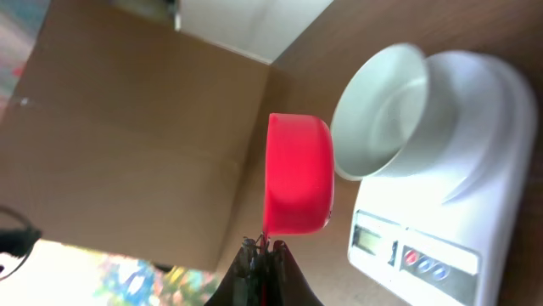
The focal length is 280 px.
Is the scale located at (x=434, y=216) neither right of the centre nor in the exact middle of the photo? no
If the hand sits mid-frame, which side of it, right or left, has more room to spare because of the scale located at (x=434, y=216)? left
